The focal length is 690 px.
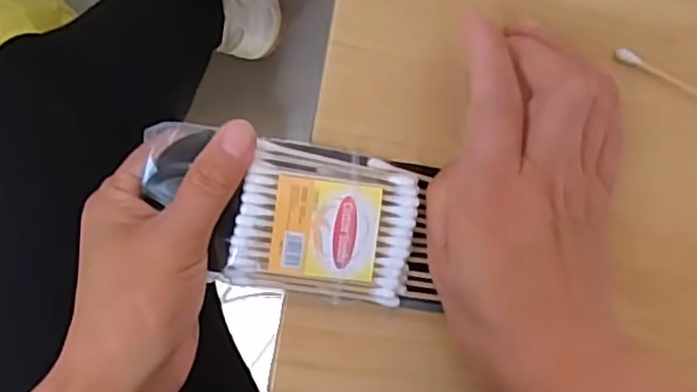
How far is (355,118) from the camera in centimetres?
29.5

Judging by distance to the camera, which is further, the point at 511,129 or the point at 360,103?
the point at 360,103

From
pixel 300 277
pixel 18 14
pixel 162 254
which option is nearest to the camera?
pixel 162 254

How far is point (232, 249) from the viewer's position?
0.900 feet

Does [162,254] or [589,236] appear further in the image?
[589,236]

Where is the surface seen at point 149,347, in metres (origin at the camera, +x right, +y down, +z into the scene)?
(-0.073, 0.055, 0.246)

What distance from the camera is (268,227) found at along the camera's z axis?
278mm

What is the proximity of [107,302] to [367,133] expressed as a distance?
0.415 ft

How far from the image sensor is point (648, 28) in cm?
31.7

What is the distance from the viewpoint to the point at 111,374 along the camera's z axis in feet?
0.79

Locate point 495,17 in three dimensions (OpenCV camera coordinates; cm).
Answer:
(6.1, -7.5, 30.1)

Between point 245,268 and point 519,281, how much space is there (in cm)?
10.5

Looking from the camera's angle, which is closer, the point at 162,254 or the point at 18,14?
the point at 162,254

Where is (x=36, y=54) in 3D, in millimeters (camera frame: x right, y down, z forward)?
(-194, -88, 415)

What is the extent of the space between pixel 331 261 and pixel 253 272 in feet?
0.10

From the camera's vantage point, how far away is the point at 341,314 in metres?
0.29

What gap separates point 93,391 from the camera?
0.24 m

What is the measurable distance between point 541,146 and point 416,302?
0.266 ft

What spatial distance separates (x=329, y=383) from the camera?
0.30 m

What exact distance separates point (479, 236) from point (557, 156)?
0.137 ft

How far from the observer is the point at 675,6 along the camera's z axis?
320 millimetres

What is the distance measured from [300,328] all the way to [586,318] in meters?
0.11

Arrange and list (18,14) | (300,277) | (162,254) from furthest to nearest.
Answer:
(18,14), (300,277), (162,254)
